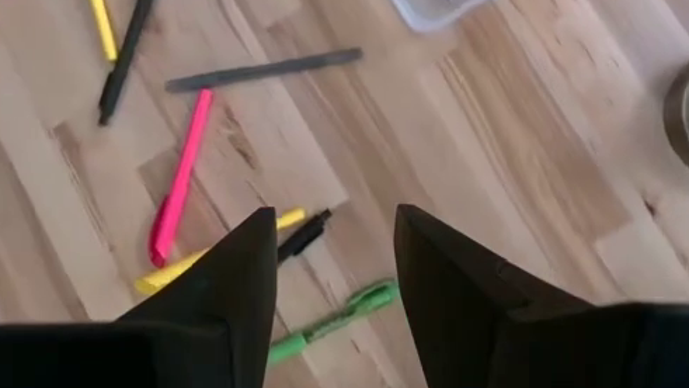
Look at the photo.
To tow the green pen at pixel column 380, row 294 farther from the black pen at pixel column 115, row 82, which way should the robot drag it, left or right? right
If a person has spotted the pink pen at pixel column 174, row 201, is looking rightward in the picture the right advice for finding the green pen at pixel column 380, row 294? yes
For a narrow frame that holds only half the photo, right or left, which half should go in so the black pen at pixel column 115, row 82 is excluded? right
